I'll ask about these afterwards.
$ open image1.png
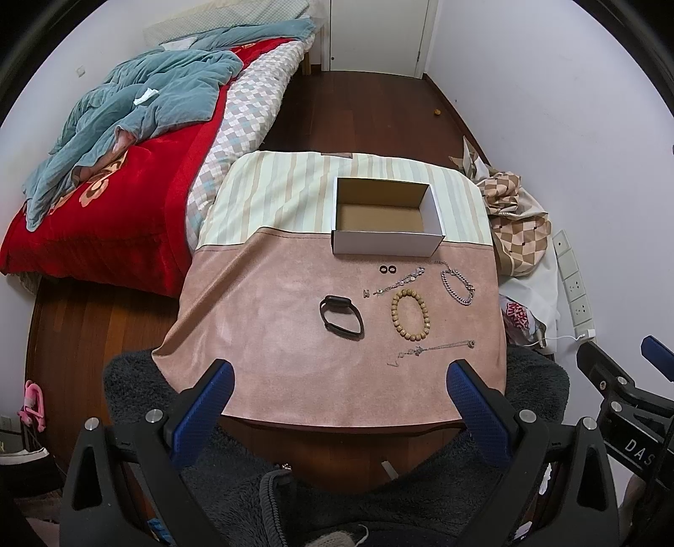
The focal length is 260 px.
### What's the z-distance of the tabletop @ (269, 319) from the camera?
Looks like 15.5 inches.

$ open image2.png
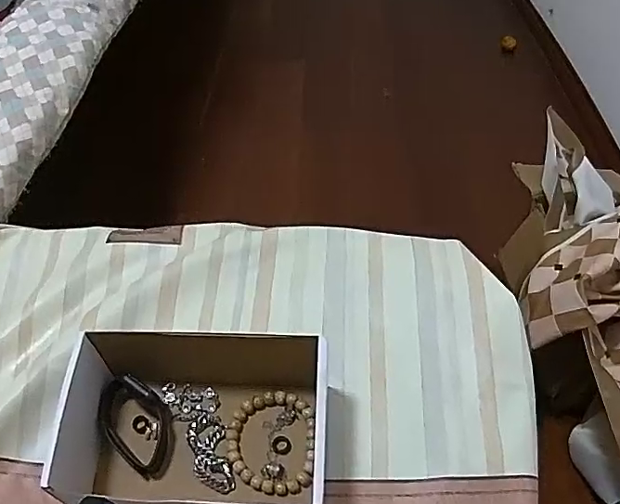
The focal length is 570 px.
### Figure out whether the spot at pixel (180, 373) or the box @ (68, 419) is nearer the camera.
The box @ (68, 419) is the nearer one.

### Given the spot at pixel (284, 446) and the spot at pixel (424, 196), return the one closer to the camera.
It looks like the spot at pixel (284, 446) is nearer.

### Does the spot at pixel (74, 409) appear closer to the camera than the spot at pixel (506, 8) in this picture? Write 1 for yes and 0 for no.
1

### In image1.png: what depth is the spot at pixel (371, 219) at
The depth is 18.7 inches.

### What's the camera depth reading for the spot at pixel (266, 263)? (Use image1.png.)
Somewhere near 17.0 inches.

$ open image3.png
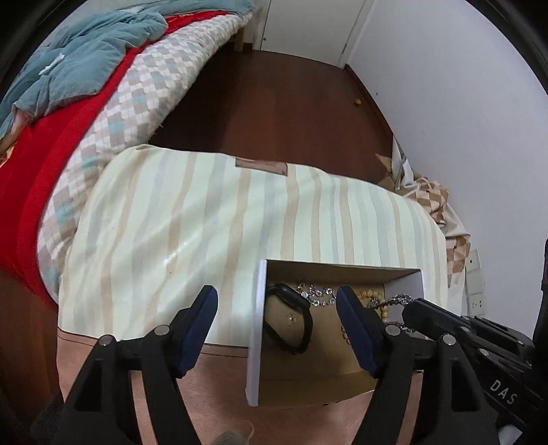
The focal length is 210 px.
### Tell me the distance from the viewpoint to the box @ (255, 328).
Approximately 5.5 inches.

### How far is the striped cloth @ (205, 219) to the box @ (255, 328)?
Around 5.6 inches, point to point.

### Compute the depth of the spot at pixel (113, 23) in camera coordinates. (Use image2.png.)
Looks like 38.4 inches.

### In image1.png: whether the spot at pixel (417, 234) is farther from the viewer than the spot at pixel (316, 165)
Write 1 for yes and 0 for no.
0

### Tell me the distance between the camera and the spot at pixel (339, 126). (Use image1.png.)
Its depth is about 52.3 inches.

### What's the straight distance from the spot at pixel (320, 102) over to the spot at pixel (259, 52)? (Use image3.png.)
Approximately 38.0 inches.

